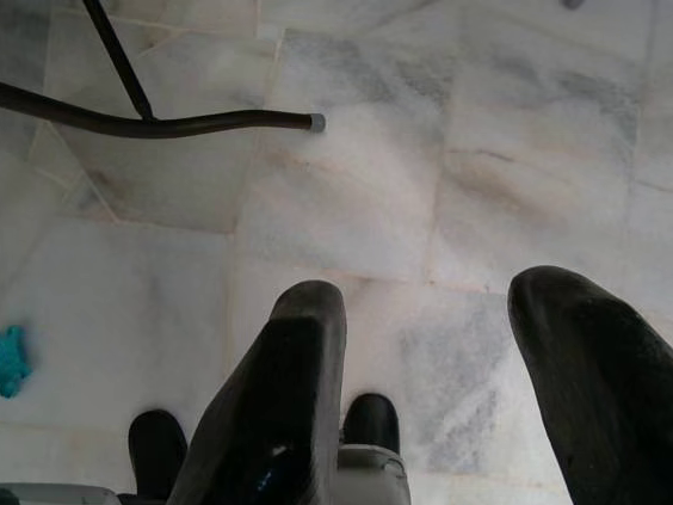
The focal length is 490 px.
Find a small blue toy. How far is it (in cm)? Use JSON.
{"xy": [7, 367], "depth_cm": 62.8}
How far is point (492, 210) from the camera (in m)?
0.702
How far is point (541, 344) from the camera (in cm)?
8.6
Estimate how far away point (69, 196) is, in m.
0.681
